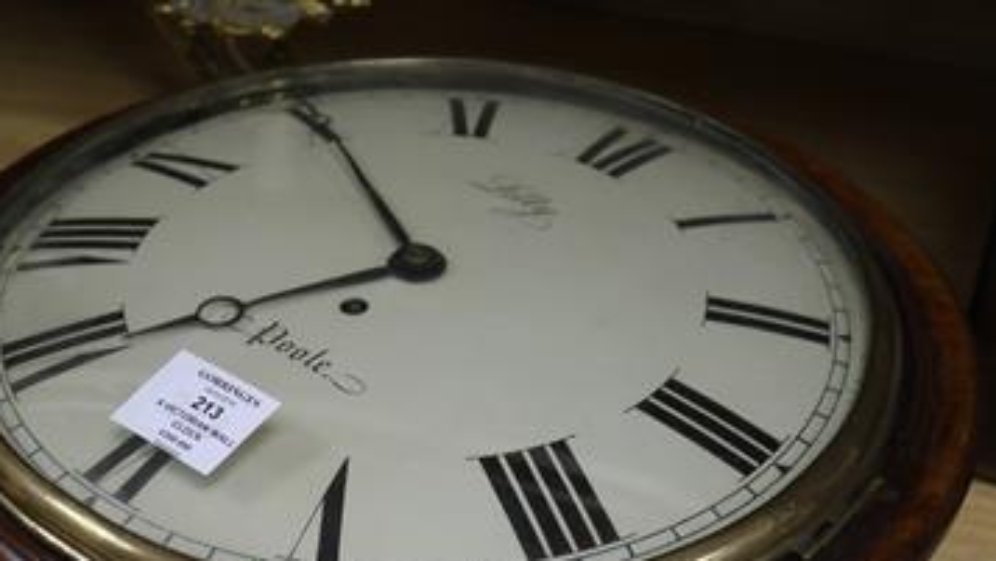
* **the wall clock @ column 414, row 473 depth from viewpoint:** 32.6 inches
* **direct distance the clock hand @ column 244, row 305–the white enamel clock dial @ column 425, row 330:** 2.6 inches
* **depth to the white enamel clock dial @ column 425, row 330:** 34.8 inches
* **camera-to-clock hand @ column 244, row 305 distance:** 35.4 inches
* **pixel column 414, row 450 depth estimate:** 32.9 inches
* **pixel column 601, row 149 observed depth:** 38.8 inches
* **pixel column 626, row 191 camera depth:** 37.8 inches
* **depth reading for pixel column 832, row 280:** 35.7 inches
